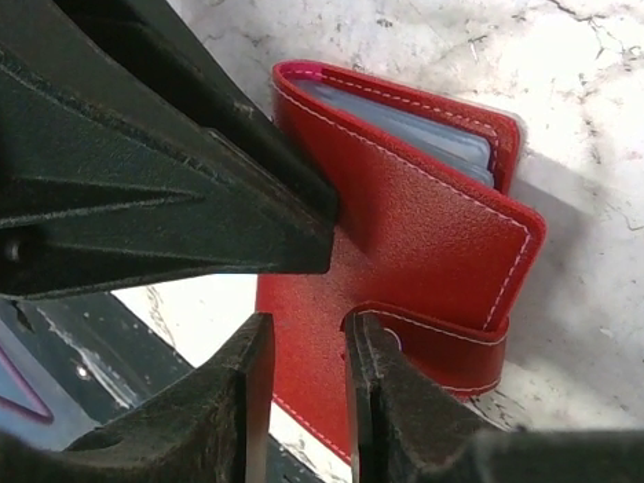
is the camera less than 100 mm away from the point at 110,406 nope
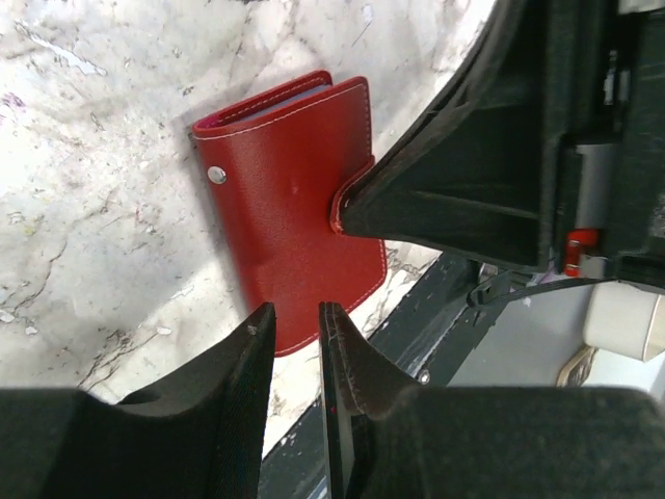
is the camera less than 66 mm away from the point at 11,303 nope
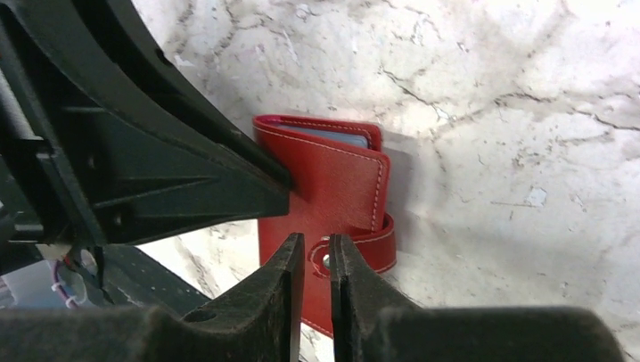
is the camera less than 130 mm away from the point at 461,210 nope
